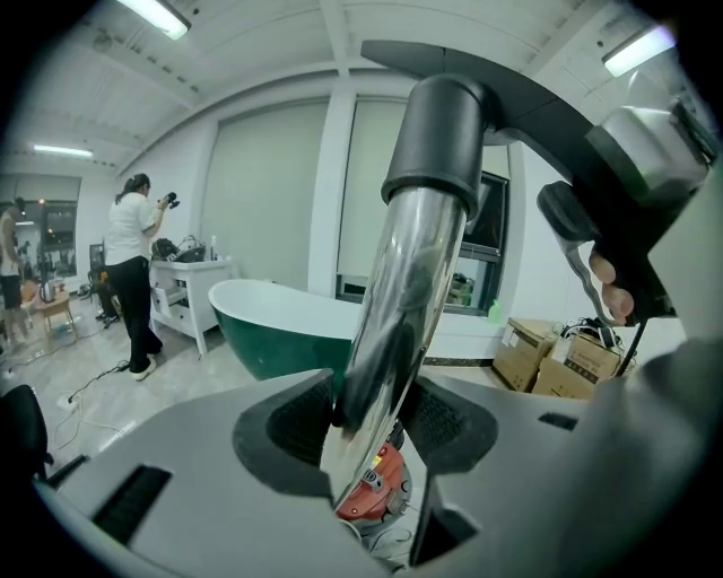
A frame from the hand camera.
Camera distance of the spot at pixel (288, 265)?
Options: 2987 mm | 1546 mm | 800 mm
1546 mm
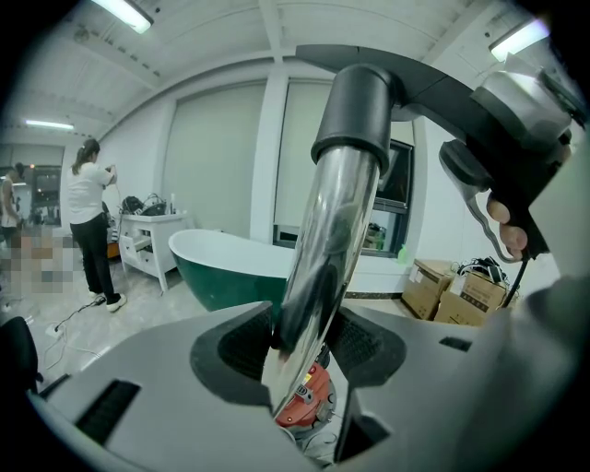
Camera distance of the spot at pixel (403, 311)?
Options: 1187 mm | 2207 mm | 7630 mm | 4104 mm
1187 mm
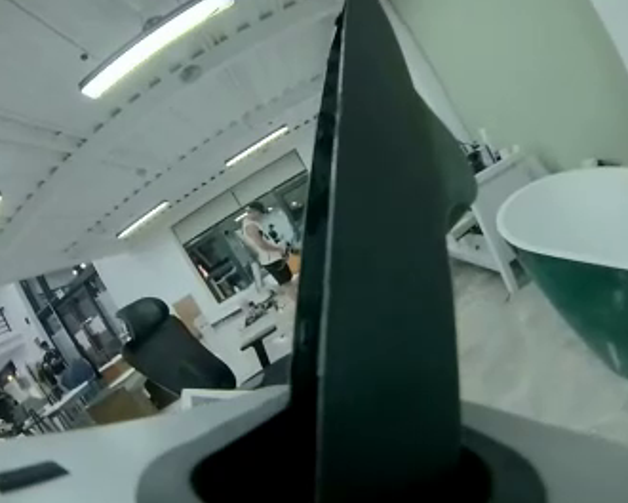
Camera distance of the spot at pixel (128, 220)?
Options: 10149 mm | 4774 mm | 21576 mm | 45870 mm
4774 mm
